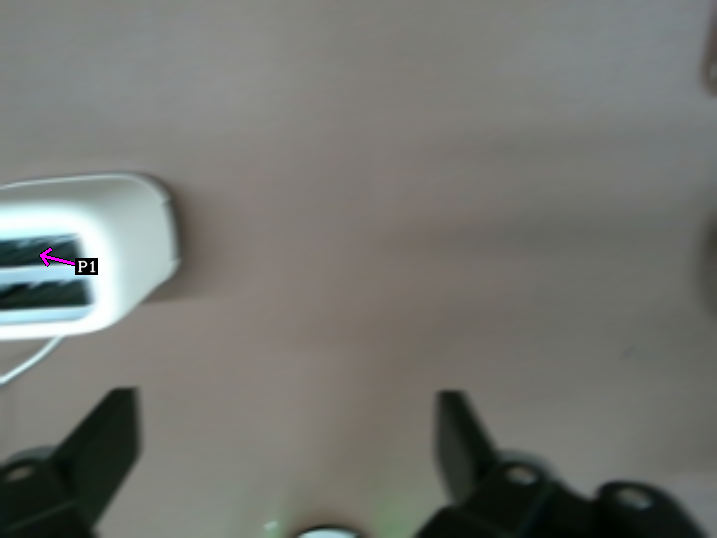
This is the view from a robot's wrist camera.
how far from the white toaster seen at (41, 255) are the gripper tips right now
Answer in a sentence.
The white toaster seen at (41, 255) is 42.6 cm away.
